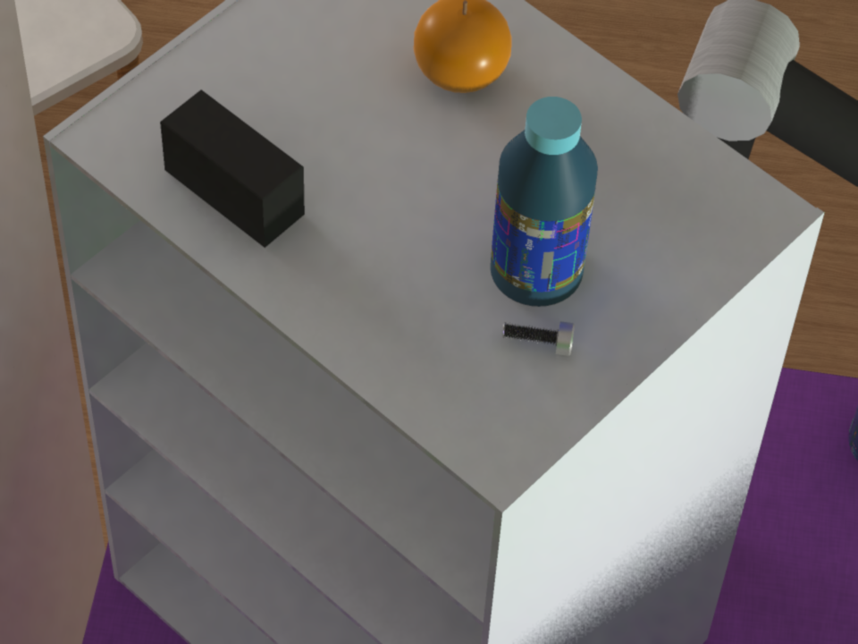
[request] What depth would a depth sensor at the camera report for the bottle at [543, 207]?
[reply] Approx. 1.33 m
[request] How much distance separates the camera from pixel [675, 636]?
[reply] Approx. 1.83 m
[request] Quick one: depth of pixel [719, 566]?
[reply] Approx. 1.80 m
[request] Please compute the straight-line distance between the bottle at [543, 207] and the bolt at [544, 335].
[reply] Approx. 0.09 m
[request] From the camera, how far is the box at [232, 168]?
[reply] Approx. 1.40 m
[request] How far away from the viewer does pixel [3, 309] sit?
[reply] Approx. 1.94 m
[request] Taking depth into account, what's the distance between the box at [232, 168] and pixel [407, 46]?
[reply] Approx. 0.18 m
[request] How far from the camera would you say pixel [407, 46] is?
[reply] Approx. 1.52 m
